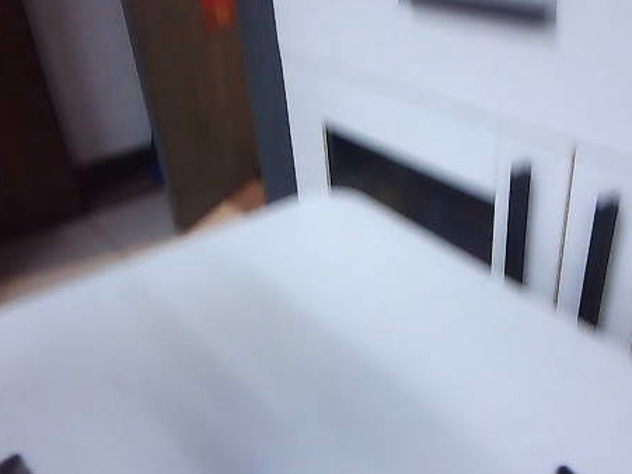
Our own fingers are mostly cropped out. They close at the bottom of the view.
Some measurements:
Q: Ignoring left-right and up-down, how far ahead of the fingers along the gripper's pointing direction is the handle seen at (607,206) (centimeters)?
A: 34.1 centimeters from the fingertips.
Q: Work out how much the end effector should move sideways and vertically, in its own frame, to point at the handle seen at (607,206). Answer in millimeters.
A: Move the gripper 189 millimeters to the right and 152 millimeters down.
